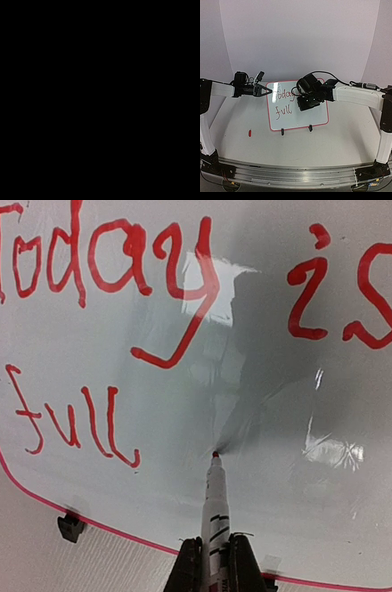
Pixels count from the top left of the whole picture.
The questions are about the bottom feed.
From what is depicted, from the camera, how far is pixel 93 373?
5.46 inches

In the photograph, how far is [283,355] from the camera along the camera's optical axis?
10.8 cm

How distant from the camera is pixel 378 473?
12.4 centimetres

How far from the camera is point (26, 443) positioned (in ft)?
0.631

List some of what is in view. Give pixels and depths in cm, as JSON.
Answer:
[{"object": "white-barrelled red marker", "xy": [215, 511], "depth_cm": 10.4}]

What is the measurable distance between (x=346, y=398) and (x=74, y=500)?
0.661 ft

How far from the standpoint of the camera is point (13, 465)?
218 mm

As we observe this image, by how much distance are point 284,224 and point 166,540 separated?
207 millimetres

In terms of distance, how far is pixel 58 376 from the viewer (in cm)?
14.6

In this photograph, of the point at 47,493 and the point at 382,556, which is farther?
the point at 47,493

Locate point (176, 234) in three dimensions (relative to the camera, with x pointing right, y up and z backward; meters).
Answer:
(-0.007, 0.055, -0.094)

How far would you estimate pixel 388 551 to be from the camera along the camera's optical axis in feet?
0.507

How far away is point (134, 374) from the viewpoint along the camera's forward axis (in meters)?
0.132

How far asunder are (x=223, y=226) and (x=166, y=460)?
11.5 cm

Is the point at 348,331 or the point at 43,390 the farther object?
the point at 43,390

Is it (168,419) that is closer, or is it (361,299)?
(361,299)

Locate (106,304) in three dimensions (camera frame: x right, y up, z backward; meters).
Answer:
(-0.036, 0.037, -0.117)

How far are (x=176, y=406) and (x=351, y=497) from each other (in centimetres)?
10.0
